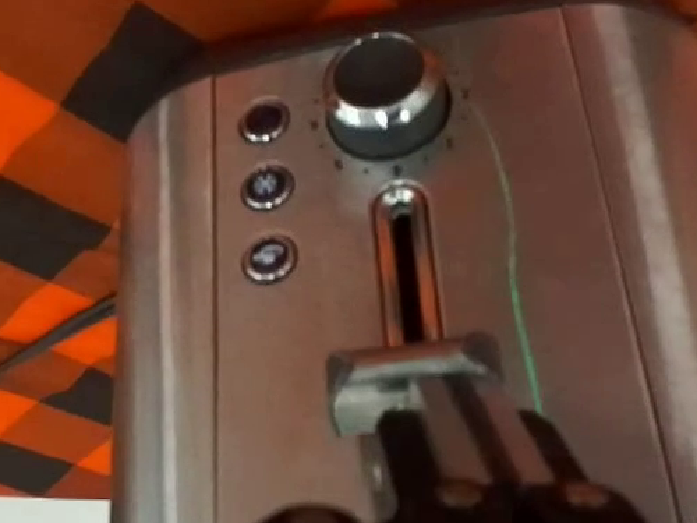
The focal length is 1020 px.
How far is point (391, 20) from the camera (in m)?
0.242
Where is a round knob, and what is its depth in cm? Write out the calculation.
Pixel: (386, 95)
Edges: (377, 34), (395, 157)
Size in the image = √((395 − 377)² + (157 − 34)²) = 124 px
Actual size ≈ 2.7 cm
Depth = focal length × actual size ÷ size in the image = 1020 × 2.7 ÷ 124 = 22.2 cm
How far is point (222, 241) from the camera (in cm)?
22.6
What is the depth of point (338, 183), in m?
0.221
